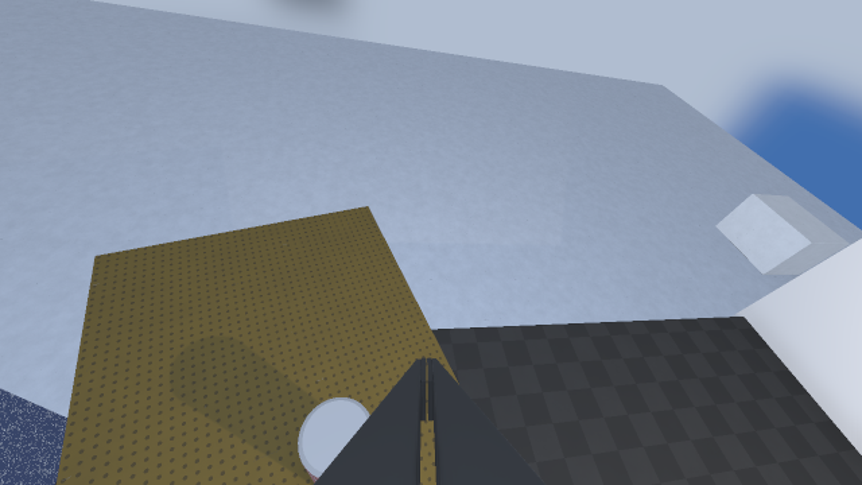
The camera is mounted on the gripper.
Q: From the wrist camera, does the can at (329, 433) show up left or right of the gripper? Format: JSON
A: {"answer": "left"}
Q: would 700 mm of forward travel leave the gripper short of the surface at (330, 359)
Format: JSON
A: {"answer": false}
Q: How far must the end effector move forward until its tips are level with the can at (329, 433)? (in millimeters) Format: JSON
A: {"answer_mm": 133}
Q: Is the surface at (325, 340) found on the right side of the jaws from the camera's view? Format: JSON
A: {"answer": false}
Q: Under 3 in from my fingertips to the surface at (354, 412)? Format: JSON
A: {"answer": false}
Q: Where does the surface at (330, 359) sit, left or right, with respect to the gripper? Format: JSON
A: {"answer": "left"}
